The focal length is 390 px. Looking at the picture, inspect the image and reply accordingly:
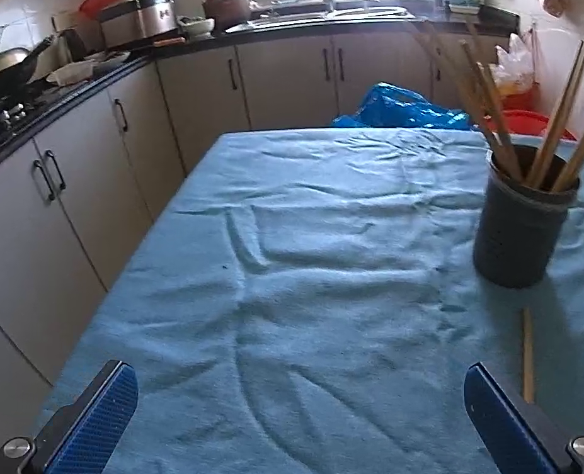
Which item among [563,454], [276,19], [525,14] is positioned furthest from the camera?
[276,19]

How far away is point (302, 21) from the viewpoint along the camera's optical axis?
1.406 meters

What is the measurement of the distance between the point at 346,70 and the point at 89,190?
1004 millimetres

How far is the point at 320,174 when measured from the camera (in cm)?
48.6

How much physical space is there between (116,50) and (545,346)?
1725 millimetres

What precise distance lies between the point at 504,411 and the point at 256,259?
0.303 meters

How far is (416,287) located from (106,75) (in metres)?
1.277

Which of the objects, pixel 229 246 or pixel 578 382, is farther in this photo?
pixel 229 246

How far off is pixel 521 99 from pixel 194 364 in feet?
4.154

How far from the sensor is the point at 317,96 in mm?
1446

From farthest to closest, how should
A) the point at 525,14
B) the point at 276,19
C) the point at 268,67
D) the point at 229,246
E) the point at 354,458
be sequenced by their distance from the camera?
the point at 276,19 → the point at 268,67 → the point at 525,14 → the point at 229,246 → the point at 354,458

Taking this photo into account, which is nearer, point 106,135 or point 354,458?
point 354,458

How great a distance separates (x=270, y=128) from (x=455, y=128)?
0.977 meters

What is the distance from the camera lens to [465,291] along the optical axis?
0.304 meters

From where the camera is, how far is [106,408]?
8.8 centimetres

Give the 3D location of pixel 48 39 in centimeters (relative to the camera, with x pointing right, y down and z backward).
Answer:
(-67.7, -55.2, -81.7)

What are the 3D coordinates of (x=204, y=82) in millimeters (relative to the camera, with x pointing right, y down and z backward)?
(-359, -633, -1469)

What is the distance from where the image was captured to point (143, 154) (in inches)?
55.79

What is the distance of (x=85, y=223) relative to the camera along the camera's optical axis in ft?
3.600

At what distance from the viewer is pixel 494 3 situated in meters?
1.282

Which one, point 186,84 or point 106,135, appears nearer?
point 106,135

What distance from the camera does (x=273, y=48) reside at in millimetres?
1352

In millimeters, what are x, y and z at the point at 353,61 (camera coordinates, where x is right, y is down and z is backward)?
(226, -658, -1333)
